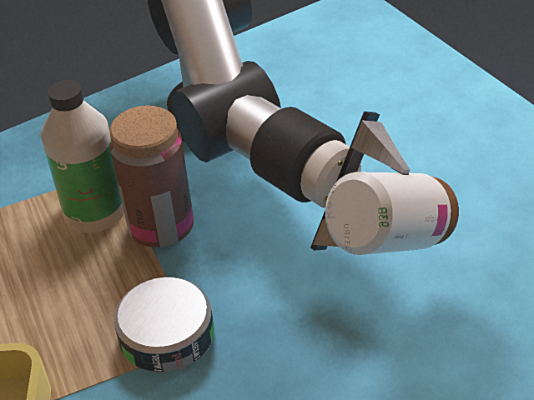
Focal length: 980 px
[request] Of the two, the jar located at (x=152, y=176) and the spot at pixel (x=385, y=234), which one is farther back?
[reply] jar located at (x=152, y=176)
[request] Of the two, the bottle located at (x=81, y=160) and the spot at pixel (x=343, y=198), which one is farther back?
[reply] bottle located at (x=81, y=160)
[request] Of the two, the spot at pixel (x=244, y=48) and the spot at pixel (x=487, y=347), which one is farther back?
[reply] spot at pixel (x=244, y=48)
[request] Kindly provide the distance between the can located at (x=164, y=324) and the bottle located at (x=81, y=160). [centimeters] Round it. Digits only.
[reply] 18
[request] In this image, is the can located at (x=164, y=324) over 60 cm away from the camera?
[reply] yes
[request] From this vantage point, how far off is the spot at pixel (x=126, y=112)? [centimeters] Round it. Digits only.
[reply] 89
